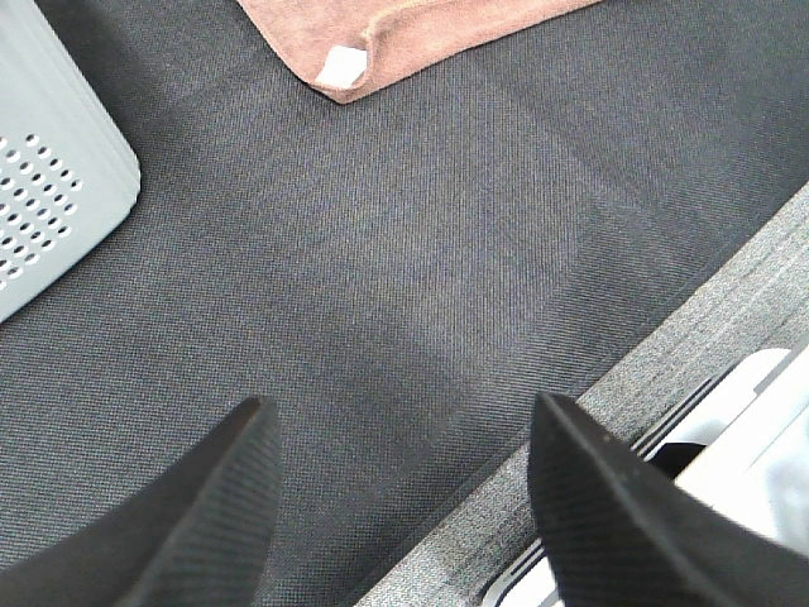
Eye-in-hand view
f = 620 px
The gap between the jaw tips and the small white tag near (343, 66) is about 0.33 m.
